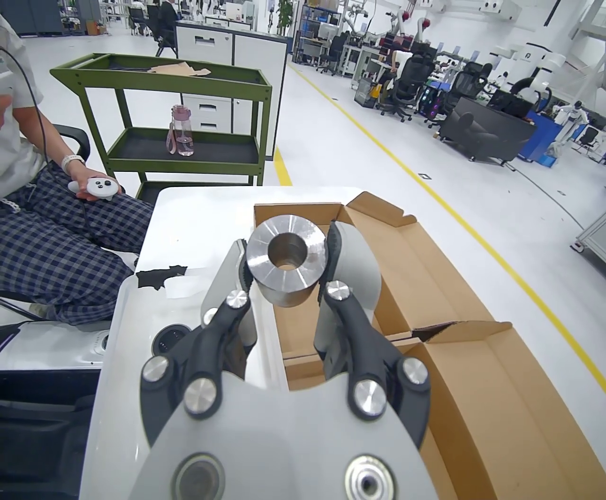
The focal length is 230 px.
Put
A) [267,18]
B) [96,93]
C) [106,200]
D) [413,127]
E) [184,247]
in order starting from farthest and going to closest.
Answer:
[267,18], [413,127], [96,93], [106,200], [184,247]

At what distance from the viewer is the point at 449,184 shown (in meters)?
2.404

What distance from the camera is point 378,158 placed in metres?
2.541

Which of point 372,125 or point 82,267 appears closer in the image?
point 82,267

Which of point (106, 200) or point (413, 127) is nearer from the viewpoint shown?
point (106, 200)

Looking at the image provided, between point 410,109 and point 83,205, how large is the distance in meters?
5.263

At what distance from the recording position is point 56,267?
473 mm

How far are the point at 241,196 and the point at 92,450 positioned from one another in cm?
54.3

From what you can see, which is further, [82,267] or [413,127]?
[413,127]

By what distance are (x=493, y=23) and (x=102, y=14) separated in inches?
306.35

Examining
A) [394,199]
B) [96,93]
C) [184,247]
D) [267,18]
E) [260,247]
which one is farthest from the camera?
[267,18]

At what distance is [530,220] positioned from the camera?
88.28 inches

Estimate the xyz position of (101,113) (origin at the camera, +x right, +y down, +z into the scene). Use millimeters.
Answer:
(-2008, -1339, 2250)

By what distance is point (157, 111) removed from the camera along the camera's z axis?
2444 mm

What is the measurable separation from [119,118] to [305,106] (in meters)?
2.439

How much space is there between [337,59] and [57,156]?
633.3cm

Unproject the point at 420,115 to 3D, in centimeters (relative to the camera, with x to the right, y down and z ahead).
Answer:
(254.2, -252.1, 434.9)

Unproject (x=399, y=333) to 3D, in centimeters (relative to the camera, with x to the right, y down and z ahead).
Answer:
(16.0, 13.9, 33.5)

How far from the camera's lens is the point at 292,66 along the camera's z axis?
529.9cm

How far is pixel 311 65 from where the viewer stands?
549.9 centimetres

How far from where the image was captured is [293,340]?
1.229ft

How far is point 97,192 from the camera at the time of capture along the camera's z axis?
56.2 centimetres

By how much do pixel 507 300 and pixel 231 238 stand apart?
177.2 cm
